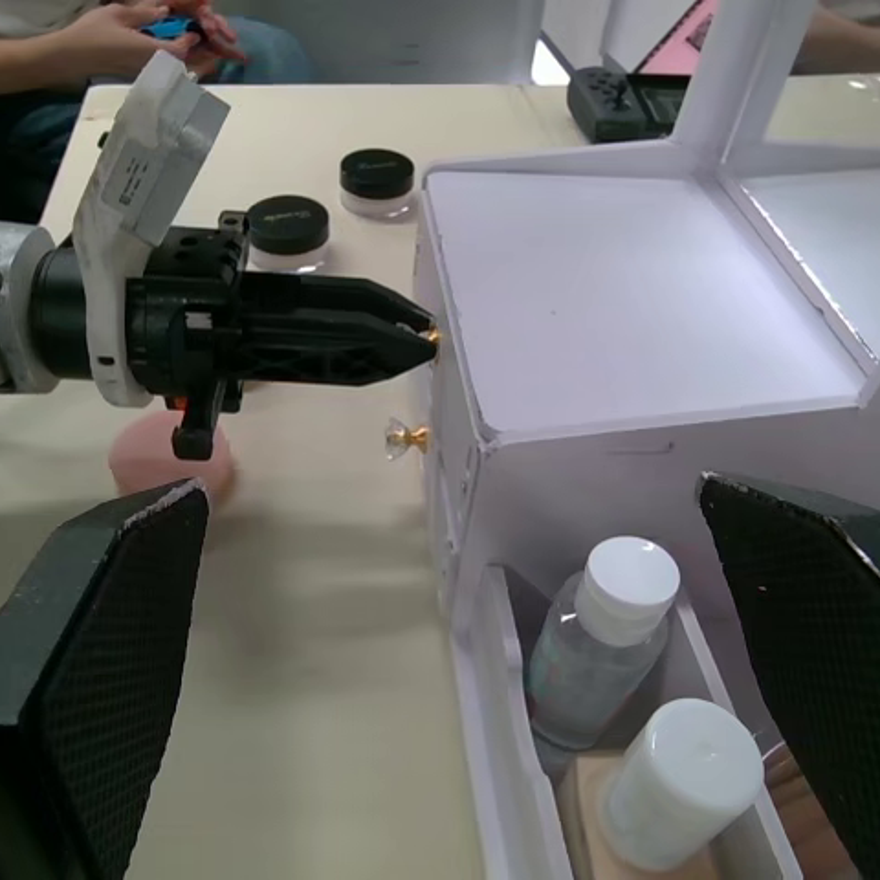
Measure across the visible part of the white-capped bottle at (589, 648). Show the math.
Actual size ≈ 3.3 cm
Opposite edges: (546, 620), (638, 681)
Apparent size = sqrt((638 - 546)^2 + (681 - 620)^2) = 110 px
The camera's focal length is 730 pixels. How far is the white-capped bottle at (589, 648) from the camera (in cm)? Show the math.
Distance from the camera = focal length * actual size / apparent size = 730 * 3.3 / 110 = 21.9 cm
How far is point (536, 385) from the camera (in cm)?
22.9
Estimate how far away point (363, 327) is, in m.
0.268
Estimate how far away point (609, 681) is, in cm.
21.0
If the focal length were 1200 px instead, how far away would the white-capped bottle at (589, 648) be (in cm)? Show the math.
Distance from the camera = focal length * actual size / apparent size = 1200 * 3.3 / 110 = 36.0 cm
